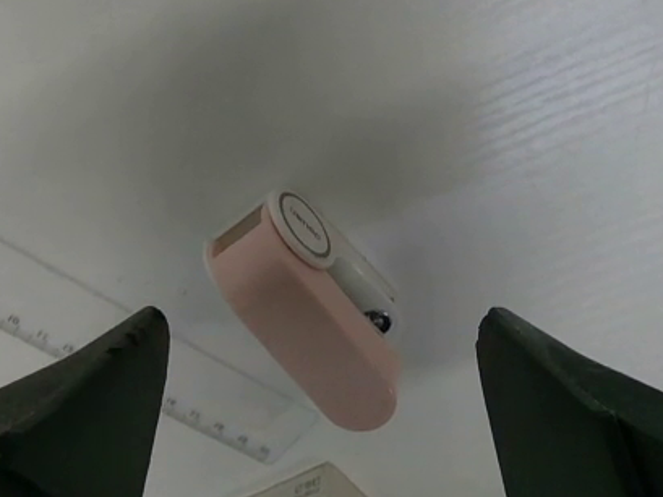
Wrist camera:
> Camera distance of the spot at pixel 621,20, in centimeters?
Roughly 15.3 cm from the viewpoint.
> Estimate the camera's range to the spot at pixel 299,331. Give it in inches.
Depth: 6.4 in.
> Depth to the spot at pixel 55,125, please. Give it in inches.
Roughly 6.8 in from the viewpoint.
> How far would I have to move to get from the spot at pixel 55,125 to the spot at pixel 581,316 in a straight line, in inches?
approx 6.5 in
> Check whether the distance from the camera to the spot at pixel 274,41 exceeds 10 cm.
yes
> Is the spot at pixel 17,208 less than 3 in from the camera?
no
